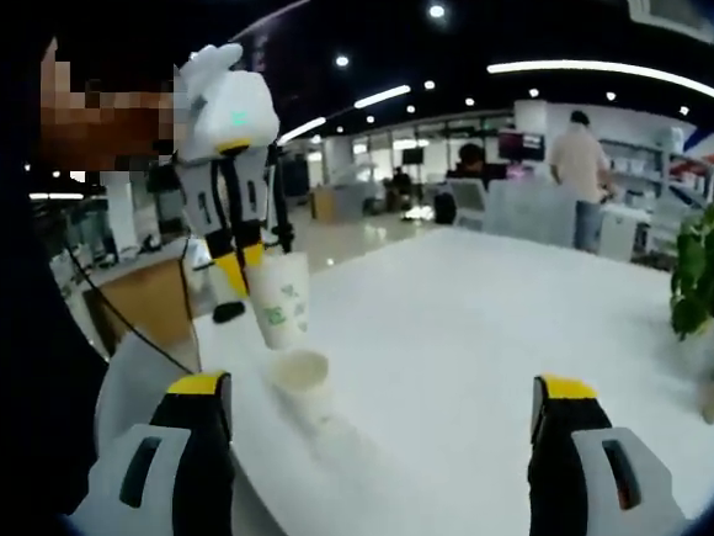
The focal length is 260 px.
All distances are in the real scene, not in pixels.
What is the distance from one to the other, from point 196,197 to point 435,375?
39.1cm

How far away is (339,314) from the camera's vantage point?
588 millimetres

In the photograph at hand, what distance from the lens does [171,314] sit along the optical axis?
1639 mm

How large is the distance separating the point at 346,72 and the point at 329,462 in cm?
461.3

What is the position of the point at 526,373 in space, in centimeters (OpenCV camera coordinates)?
(26.5, 17.2, 32.6)

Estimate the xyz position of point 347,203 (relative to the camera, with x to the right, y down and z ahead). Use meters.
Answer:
(-0.206, -1.368, 5.473)

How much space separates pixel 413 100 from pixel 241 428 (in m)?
6.368

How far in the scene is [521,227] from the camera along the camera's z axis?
3.222 feet

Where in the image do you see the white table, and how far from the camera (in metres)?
(464, 333), 0.461 metres

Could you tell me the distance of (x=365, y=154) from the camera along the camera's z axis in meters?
6.024

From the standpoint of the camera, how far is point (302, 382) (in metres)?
0.259

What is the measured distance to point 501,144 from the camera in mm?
2361

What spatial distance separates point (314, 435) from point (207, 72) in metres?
0.386

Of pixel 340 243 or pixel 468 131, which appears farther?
pixel 468 131

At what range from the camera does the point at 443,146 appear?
540.6 centimetres

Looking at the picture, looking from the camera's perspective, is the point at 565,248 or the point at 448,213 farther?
the point at 448,213

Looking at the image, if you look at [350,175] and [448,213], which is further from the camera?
[350,175]

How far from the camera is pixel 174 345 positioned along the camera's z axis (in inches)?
66.47
